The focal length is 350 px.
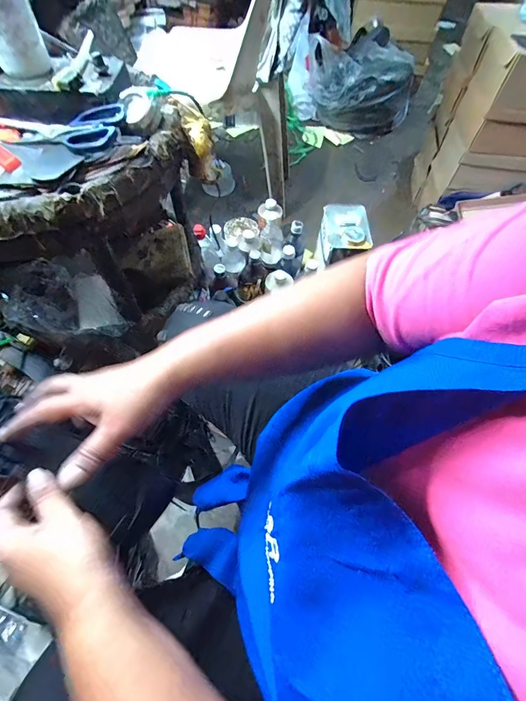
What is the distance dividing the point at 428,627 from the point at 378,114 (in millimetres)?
1733

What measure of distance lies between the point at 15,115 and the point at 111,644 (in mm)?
630

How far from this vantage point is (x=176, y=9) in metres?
1.378

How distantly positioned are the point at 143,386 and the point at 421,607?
0.759 feet

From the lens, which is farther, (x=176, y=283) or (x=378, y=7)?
(x=378, y=7)

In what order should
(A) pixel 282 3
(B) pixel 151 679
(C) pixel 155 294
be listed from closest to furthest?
(B) pixel 151 679
(C) pixel 155 294
(A) pixel 282 3

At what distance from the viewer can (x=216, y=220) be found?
121.3cm

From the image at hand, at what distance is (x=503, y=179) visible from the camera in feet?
3.123

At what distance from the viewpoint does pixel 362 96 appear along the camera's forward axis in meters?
1.353

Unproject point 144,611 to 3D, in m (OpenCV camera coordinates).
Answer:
(-0.088, 0.194, 0.258)

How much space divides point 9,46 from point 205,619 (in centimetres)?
70.7

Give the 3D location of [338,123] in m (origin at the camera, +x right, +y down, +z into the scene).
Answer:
(0.308, -0.927, 1.415)

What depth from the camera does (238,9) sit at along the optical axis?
57.59 inches

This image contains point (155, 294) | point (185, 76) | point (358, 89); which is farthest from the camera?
point (358, 89)

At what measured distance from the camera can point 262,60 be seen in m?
0.831

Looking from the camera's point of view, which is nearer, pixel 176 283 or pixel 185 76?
pixel 176 283

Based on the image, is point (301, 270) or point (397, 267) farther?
point (301, 270)

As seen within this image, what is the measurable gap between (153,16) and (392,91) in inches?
38.68

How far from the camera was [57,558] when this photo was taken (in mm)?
251

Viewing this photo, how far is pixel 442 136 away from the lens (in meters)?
1.010

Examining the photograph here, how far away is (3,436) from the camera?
0.301 metres

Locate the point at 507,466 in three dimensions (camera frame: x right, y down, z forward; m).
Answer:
(0.112, 0.053, 0.159)

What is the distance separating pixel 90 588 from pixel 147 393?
0.139 meters
